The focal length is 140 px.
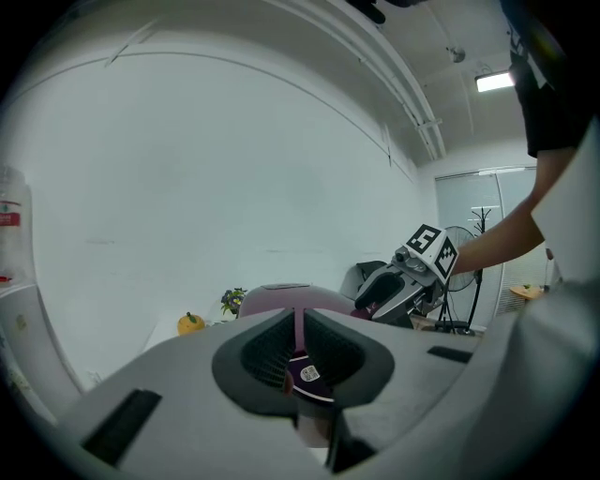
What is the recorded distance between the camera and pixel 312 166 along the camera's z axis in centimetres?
76.4

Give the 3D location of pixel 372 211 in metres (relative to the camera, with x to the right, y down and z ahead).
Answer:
(0.611, -0.236, 1.093)

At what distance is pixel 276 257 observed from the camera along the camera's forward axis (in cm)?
65.3

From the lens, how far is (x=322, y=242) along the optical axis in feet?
2.622

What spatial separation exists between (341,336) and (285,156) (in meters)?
0.783

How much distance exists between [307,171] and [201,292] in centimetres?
78.0

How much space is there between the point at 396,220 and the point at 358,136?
3.088 feet

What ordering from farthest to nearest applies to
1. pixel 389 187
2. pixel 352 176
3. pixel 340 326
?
1. pixel 389 187
2. pixel 352 176
3. pixel 340 326

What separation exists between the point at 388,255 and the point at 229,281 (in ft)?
4.500

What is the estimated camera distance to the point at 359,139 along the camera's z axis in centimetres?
103.6

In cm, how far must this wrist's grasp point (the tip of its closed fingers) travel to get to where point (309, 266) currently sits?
65.2

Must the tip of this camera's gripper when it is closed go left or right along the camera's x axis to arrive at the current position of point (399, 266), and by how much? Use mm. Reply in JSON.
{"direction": "right", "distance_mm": 185}

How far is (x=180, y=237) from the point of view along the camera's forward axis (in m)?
0.444

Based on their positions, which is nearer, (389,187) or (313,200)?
(313,200)

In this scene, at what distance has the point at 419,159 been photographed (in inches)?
75.27

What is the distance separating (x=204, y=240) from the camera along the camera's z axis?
0.493 meters

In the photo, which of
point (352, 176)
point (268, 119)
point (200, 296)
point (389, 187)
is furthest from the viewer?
point (389, 187)

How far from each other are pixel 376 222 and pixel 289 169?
0.865 m

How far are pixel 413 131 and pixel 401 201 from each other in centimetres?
133.1

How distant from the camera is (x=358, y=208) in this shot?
987 mm

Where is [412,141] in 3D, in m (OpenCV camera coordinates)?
(1.906, -1.672, 1.727)

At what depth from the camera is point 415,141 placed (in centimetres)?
168.6

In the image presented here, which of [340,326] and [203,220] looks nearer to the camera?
[340,326]

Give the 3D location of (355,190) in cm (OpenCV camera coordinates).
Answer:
(41.6, -36.1, 97.2)

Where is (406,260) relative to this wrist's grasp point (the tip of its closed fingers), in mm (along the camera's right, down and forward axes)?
(187, -16, 112)

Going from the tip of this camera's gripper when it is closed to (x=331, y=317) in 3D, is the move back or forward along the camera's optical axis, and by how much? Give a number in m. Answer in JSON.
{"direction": "back", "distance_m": 0.022}
